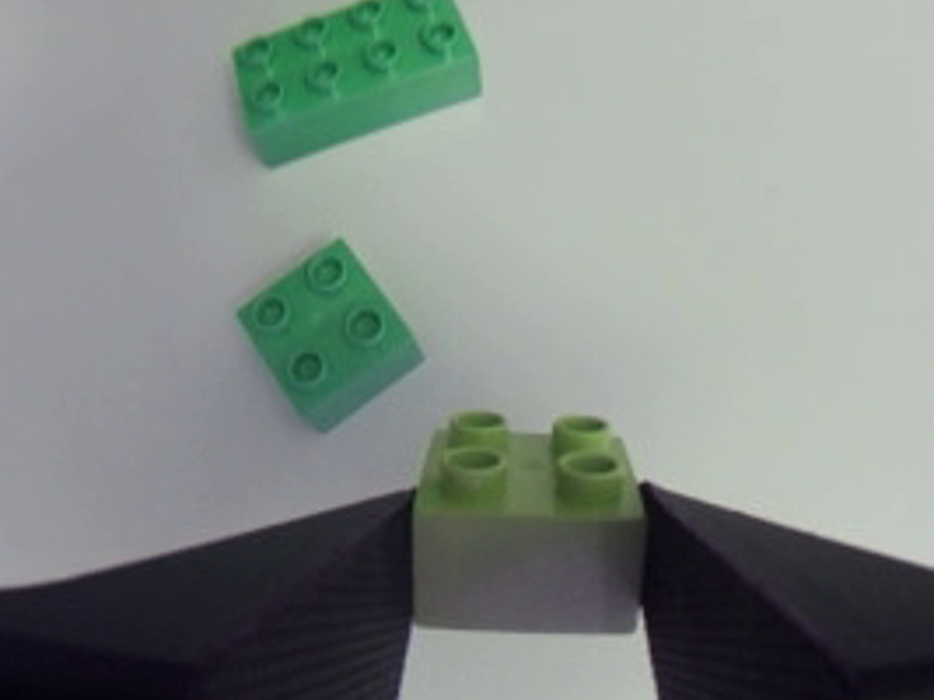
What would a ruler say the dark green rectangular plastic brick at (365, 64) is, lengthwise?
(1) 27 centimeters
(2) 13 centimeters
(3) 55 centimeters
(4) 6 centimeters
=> 4
